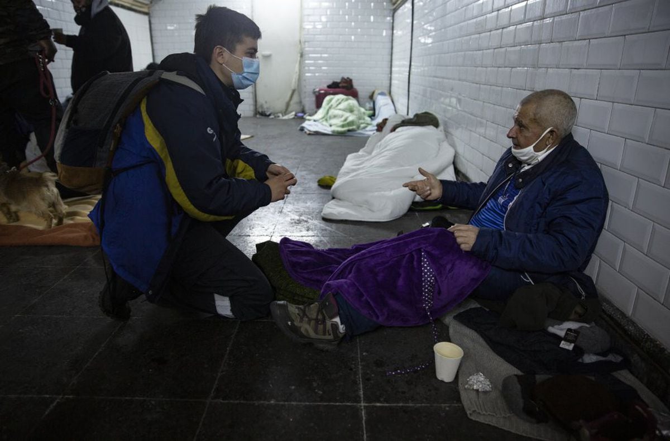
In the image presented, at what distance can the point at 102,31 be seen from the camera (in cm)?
388

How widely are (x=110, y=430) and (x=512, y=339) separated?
1.57m

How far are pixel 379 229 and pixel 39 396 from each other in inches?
91.7

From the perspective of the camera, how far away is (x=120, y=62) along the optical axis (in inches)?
159

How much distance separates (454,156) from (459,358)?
322cm

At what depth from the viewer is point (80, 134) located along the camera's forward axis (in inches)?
68.6

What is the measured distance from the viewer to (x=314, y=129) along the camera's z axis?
8203 mm

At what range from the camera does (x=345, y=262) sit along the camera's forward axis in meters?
1.99

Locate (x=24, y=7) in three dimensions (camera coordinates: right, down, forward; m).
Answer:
(-2.42, -1.66, 3.43)

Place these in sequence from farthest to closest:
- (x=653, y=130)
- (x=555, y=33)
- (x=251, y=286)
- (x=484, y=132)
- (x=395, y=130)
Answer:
1. (x=395, y=130)
2. (x=484, y=132)
3. (x=555, y=33)
4. (x=251, y=286)
5. (x=653, y=130)

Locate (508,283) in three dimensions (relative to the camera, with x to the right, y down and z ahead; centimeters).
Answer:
(75, 27, 190)

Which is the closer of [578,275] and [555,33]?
[578,275]

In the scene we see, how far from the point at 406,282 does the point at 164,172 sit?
44.4 inches

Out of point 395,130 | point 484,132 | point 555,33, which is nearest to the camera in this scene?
point 555,33

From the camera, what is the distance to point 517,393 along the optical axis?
1.55 meters

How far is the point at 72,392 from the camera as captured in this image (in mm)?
1668

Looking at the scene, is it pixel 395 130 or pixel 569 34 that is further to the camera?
pixel 395 130

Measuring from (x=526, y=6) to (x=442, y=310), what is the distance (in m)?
2.18

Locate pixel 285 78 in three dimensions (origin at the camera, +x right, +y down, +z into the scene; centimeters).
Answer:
(-120, -344, 1069)

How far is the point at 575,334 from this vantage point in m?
1.77

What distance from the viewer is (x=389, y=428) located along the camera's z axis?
1.51 m

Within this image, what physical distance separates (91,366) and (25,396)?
0.23m
